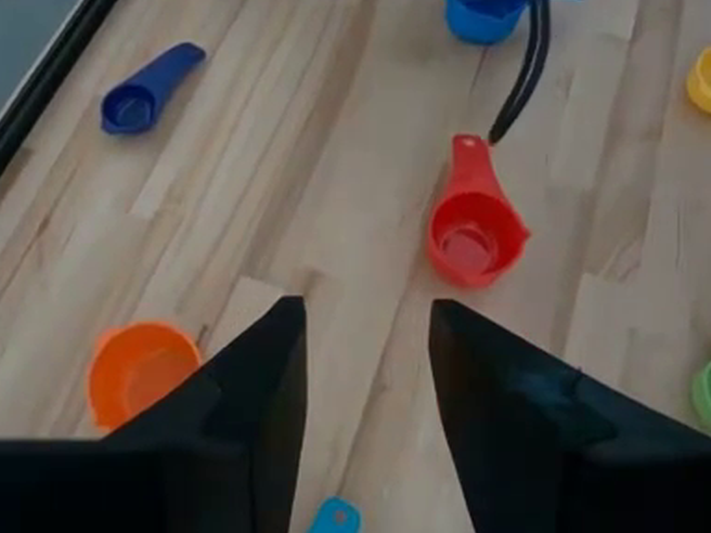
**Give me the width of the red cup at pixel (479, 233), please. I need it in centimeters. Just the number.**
7.0

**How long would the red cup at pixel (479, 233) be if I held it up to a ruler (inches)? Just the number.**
3.9

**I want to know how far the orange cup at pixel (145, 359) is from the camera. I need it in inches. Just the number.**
18.1

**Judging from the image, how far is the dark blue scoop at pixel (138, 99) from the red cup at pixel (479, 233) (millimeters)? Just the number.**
344

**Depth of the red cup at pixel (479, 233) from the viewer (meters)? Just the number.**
0.512

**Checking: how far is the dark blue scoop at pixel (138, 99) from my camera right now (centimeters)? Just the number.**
57.9

